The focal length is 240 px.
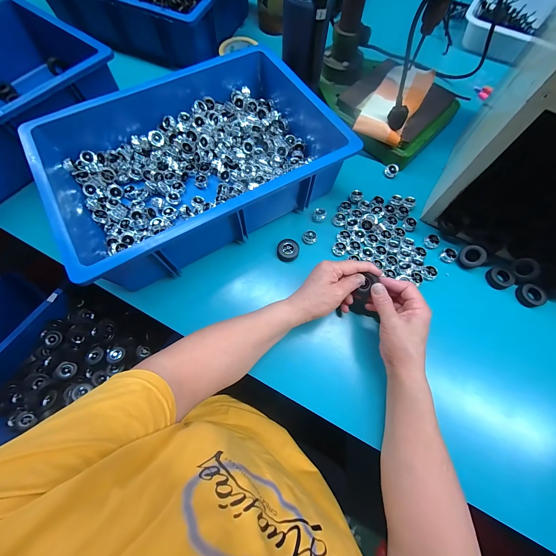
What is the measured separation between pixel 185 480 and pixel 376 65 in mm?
812

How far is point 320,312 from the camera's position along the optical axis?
0.327 m

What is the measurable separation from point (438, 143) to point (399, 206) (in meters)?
0.261

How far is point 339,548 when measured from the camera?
0.232 metres

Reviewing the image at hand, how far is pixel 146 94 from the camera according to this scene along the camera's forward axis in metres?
0.441

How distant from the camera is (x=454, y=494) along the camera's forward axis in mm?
266

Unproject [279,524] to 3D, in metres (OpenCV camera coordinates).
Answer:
(0.001, 0.223, 0.221)

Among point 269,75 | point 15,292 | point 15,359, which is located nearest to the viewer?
point 269,75

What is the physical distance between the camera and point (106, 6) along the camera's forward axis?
0.555 m

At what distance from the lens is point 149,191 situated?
44.5 cm

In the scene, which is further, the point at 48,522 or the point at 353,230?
the point at 353,230

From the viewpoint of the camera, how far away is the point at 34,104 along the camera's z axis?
425mm

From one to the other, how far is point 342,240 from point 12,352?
77.2 cm

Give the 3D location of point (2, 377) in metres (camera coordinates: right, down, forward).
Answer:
(-0.644, 0.233, 0.572)

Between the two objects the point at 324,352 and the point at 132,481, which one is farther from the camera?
the point at 324,352

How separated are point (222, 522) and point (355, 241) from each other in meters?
0.395

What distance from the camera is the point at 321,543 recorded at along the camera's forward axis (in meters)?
0.224

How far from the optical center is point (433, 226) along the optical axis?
0.458m

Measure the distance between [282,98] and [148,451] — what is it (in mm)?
608

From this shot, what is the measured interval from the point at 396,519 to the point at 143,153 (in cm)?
67.8

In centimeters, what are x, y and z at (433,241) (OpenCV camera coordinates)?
(27.9, -6.6, 43.7)

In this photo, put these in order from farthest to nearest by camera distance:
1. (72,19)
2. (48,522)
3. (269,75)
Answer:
1. (72,19)
2. (269,75)
3. (48,522)

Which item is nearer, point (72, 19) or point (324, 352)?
point (324, 352)
